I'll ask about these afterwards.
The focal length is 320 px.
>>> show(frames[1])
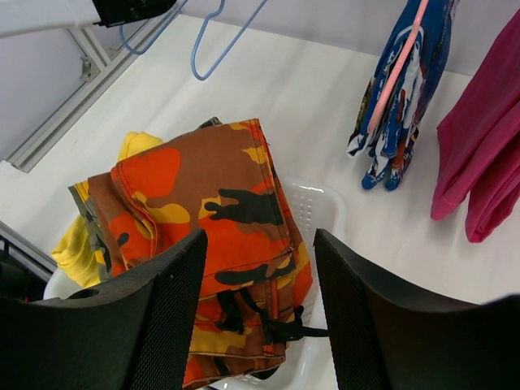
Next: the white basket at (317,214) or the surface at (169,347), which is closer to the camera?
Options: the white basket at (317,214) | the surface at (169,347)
the surface at (169,347)
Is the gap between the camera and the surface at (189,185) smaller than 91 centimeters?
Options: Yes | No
Yes
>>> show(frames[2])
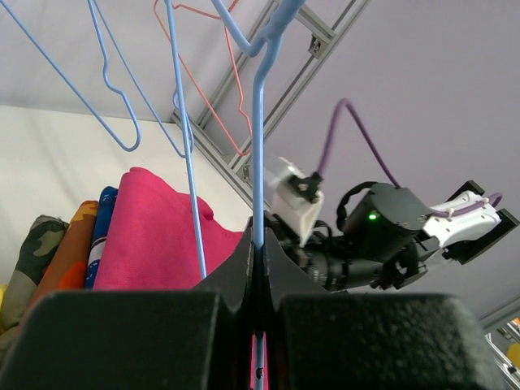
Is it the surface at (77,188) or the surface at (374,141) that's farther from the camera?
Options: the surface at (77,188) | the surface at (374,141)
the surface at (374,141)
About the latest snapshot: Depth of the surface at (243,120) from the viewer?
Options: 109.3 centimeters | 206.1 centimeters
109.3 centimeters
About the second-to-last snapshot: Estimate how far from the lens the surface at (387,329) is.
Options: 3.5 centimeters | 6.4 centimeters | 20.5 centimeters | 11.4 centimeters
6.4 centimeters
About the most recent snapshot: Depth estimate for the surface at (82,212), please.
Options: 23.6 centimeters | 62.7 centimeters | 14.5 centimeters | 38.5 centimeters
38.5 centimeters
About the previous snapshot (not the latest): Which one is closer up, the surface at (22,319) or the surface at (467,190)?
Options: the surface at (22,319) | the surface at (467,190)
the surface at (22,319)
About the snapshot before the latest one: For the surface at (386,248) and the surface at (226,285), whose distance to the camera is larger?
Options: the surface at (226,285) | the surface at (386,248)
the surface at (386,248)
